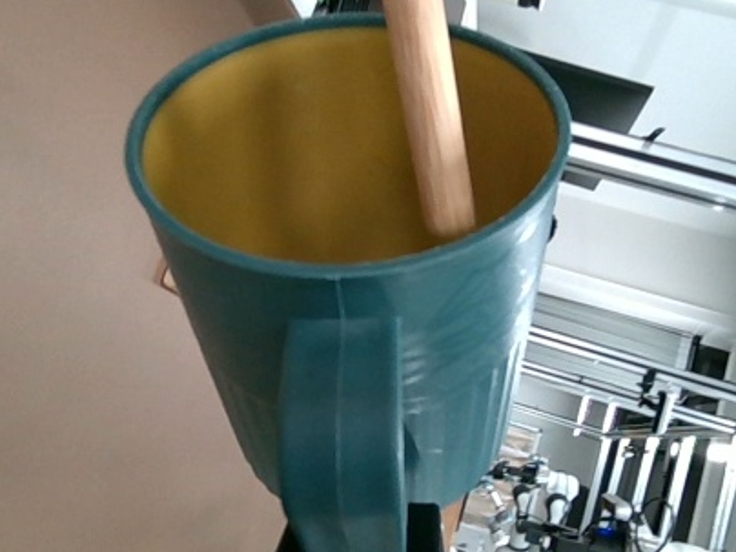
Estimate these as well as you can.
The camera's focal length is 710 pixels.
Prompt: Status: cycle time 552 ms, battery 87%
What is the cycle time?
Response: 552 ms

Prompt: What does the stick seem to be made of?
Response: Light wood

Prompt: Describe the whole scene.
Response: A teal, handled cup with a yellow interior fills the middle of the view, and a wooden stick rests inside it. A plain tan surface is on the left. On the right is a bright, tilted view of a room with metal rails, lights and robotic equipment.

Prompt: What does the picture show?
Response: A teal cup with a yellow inside is seen up close, with a rounded stick in it and a workspace with metal rails behind.

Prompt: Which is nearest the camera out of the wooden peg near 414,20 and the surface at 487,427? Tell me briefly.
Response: It's the wooden peg near 414,20.

